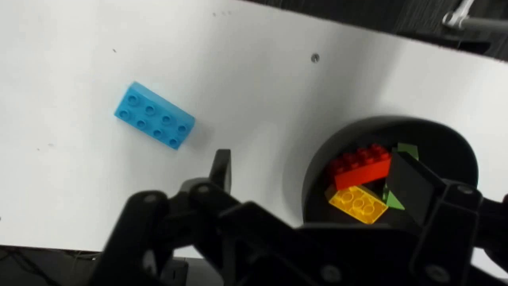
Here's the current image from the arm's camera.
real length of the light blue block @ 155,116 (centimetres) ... 7
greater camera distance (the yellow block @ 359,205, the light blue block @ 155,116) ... yellow block
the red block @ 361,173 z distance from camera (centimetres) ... 29
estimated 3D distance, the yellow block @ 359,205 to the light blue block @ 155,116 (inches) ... 9
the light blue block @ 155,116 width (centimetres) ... 4
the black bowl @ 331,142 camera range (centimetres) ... 30
